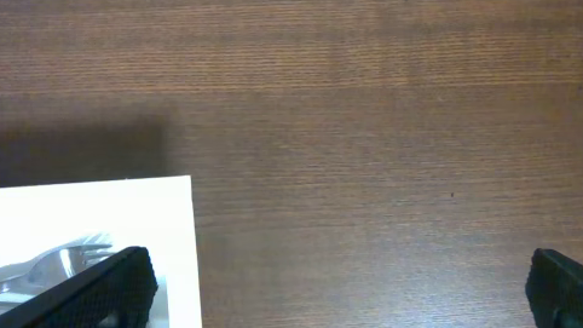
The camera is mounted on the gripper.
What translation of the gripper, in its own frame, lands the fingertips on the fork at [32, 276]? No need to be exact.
It's 8 in left, 5 in down and 5 in forward.
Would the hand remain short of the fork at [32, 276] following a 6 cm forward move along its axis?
Yes.
